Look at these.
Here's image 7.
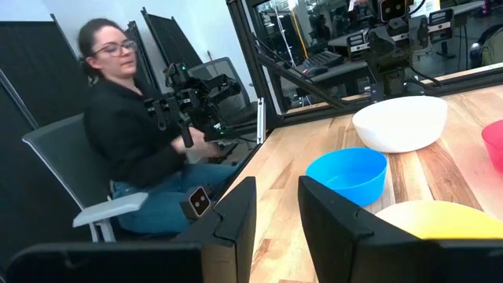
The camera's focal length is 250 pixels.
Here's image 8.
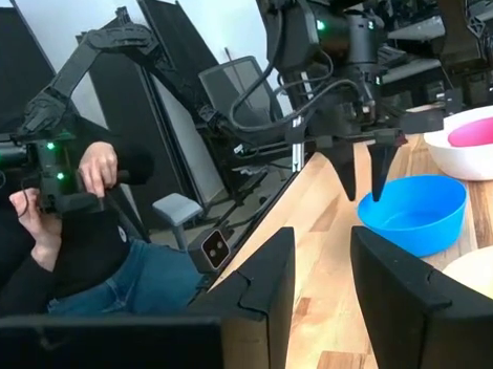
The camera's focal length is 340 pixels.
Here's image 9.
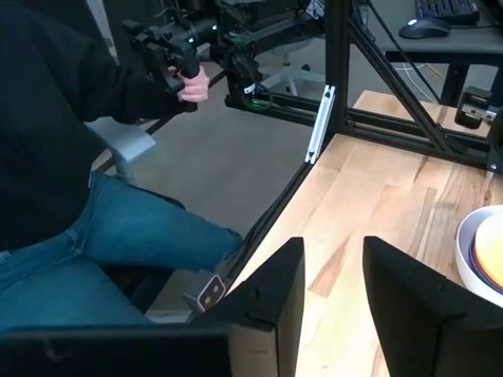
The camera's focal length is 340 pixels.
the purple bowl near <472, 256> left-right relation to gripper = right
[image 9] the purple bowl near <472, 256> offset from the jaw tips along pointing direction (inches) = 12
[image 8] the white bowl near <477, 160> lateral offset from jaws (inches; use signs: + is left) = -9
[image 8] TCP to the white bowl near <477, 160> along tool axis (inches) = 13
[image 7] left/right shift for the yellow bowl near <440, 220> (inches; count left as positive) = -7
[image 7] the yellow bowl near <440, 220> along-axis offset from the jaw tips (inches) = 5
